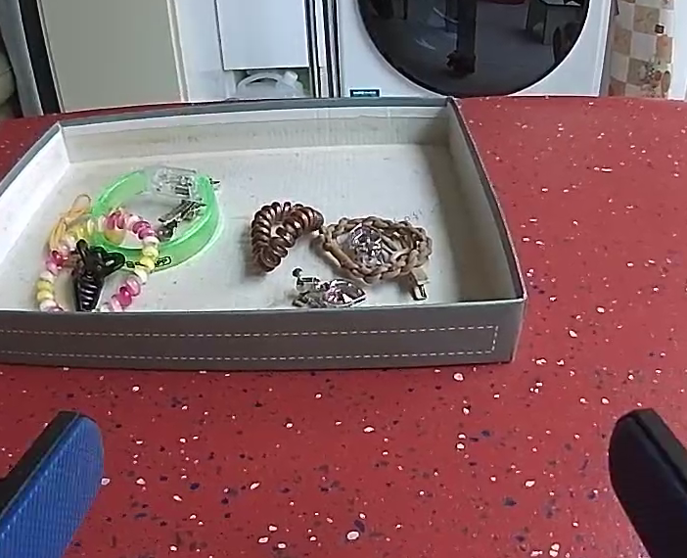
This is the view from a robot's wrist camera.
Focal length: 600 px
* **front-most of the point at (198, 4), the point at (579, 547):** The point at (579, 547).
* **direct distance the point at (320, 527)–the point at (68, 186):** 12 inches.
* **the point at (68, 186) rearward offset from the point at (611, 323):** 5 inches.
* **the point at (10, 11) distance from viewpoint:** 36 inches.
